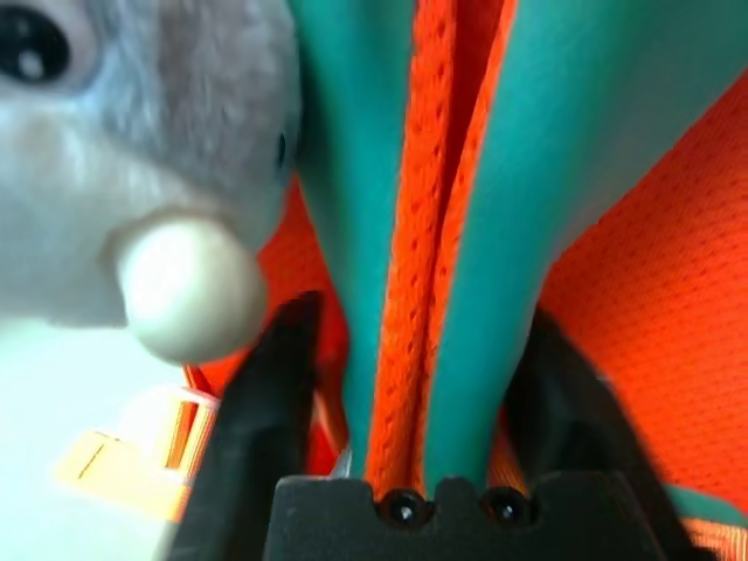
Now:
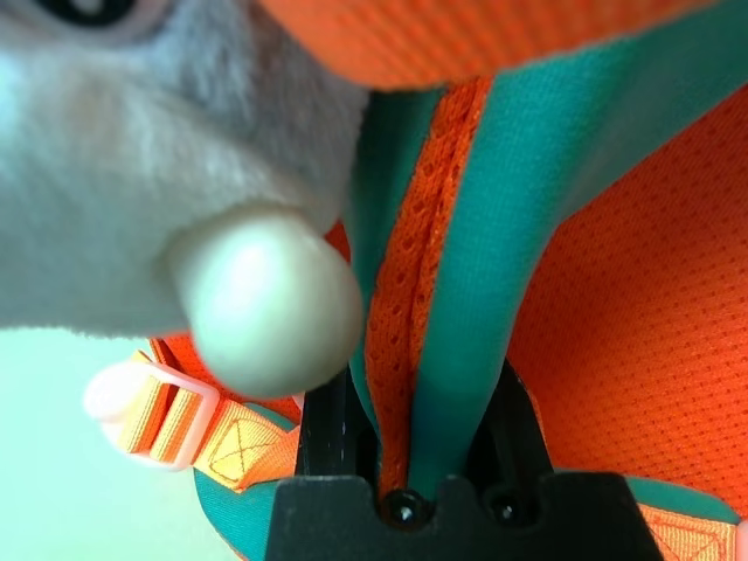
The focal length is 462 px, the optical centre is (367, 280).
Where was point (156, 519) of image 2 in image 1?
out of view
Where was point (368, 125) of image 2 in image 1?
moved
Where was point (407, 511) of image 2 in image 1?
on the gripper
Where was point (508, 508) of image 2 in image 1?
on the gripper
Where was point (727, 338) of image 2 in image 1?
out of view
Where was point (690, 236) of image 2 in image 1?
out of view
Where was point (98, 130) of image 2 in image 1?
moved
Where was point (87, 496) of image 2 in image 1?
out of view
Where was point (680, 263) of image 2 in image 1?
out of view
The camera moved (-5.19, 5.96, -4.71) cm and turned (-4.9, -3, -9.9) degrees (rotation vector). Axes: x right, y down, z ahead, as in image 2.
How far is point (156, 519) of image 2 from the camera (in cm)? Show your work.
In image 1: out of view, so can't triangulate
Depth by eye: about 18.6 cm
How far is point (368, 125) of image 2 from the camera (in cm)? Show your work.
In image 1: it moved, so can't triangulate
Depth by eye: about 5.9 cm
